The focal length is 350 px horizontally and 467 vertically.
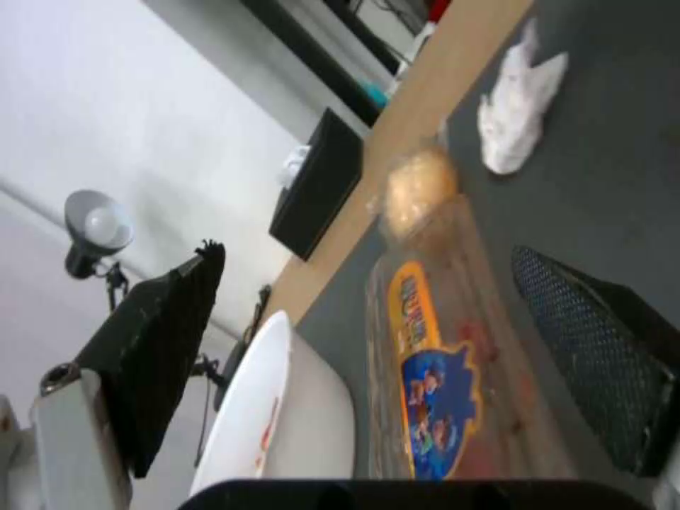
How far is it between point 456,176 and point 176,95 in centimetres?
60.8

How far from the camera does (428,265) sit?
0.295 m

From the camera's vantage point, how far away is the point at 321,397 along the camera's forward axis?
1.022 feet

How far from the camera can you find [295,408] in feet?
0.917

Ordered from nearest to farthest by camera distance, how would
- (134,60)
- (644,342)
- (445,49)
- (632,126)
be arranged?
(644,342) → (632,126) → (445,49) → (134,60)

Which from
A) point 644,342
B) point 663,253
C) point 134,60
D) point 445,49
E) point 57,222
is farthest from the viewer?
point 57,222

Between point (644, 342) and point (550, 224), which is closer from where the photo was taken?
point (644, 342)

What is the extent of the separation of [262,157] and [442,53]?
1.341ft

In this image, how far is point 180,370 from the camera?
0.094 meters

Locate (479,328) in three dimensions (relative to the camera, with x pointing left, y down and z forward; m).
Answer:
(-0.092, 0.038, 0.229)

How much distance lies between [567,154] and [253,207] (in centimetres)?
69.0

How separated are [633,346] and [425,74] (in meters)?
0.555

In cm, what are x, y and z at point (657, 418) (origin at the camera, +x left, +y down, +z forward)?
(-6.2, 2.5, 6.8)

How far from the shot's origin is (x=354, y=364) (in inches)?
15.23

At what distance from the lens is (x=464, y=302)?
0.817 ft

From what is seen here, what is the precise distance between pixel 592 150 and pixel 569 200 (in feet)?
0.097

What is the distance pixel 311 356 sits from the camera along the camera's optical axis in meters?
0.331

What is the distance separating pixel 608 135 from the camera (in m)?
0.222

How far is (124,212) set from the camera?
74.1 centimetres

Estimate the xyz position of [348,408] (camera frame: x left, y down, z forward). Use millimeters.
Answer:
(-7, 115, 339)

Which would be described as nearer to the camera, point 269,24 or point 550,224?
point 550,224

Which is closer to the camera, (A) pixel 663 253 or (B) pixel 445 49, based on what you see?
(A) pixel 663 253

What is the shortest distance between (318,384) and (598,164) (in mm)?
247
